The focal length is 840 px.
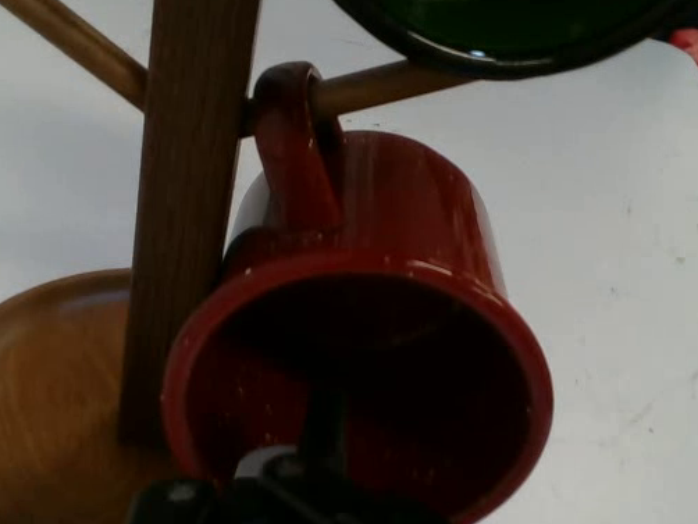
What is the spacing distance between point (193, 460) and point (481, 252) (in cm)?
9.5

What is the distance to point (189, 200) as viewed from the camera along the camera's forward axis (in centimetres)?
22.1

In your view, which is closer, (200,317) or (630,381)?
(200,317)

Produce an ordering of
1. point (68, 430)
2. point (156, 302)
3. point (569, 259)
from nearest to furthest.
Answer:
point (156, 302)
point (68, 430)
point (569, 259)

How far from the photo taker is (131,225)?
0.402 metres

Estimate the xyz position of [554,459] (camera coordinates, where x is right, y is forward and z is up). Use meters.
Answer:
(0.083, 0.340, -0.080)

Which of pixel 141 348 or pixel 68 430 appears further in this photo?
pixel 68 430

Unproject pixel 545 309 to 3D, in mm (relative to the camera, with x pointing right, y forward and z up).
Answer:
(98, 418, -24)

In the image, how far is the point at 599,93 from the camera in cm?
64.8

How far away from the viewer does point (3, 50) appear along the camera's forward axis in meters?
0.509

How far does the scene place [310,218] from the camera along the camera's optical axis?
21.0cm

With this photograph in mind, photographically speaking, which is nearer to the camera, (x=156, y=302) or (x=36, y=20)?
(x=36, y=20)

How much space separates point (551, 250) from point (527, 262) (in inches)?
0.85

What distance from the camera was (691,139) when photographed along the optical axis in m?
0.616

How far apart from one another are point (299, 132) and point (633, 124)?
474 mm

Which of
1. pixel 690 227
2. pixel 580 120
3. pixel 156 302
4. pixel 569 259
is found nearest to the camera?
pixel 156 302

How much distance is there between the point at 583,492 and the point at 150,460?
0.543 ft

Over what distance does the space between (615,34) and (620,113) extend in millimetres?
494

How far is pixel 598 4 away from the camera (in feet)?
0.558

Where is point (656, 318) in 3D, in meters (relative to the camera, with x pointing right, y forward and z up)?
(0.159, 0.431, -0.029)

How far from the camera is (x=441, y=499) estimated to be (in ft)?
0.789

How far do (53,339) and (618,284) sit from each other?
28.7cm

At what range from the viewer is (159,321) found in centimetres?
24.8
